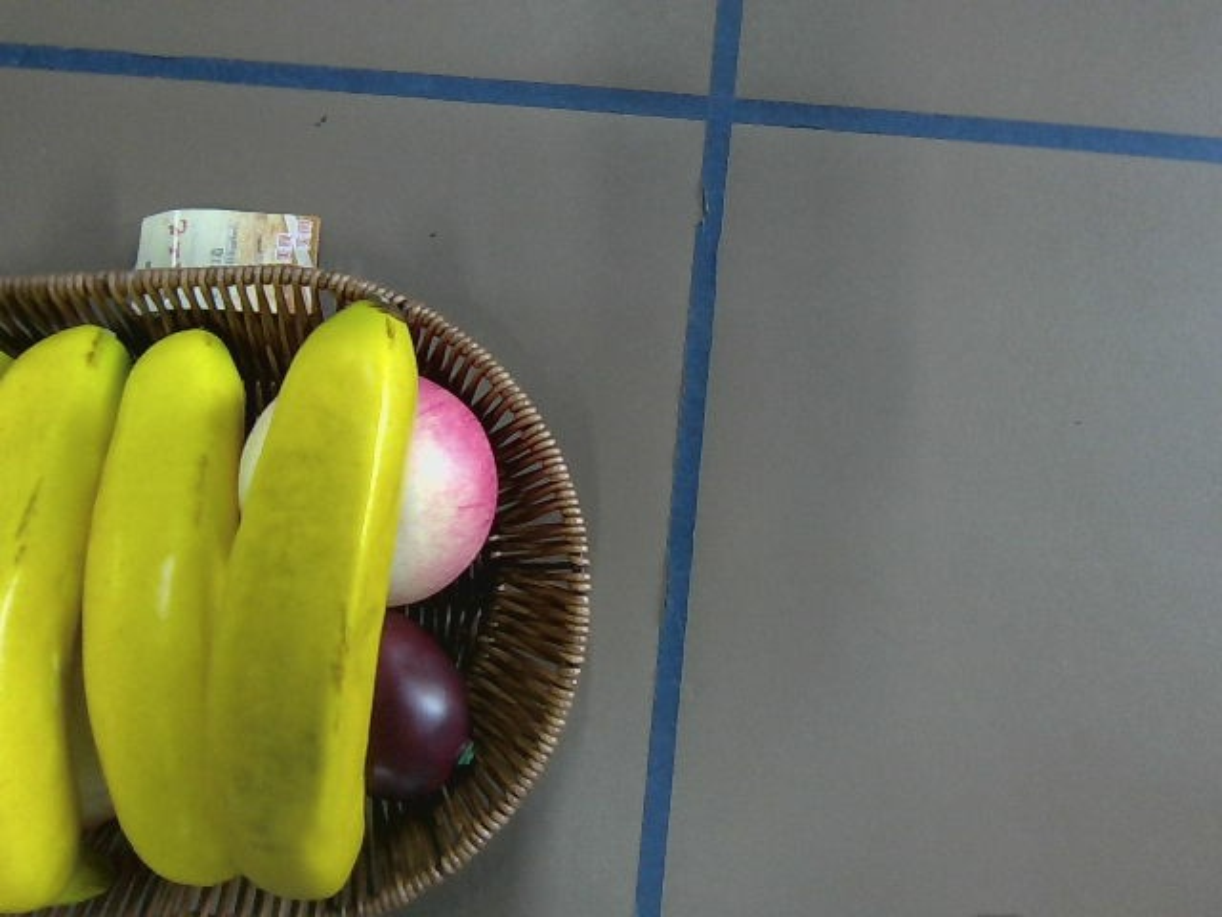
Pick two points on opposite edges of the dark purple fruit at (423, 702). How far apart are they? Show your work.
Physical size ≈ 5.5 cm
Edges: (413, 799), (431, 636)
Size in pixels = √((431 - 413)² + (799 - 636)²) = 164 px
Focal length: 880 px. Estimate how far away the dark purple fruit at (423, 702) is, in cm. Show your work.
Distance from the camera = focal length · physical size / size in pixels = 880 · 5.5 / 164 = 29.5 cm
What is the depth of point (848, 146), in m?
0.352
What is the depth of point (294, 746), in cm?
22.5
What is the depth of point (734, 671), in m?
0.345
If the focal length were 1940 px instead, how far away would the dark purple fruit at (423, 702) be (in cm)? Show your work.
Distance from the camera = focal length · physical size / size in pixels = 1940 · 5.5 / 164 = 65.1 cm
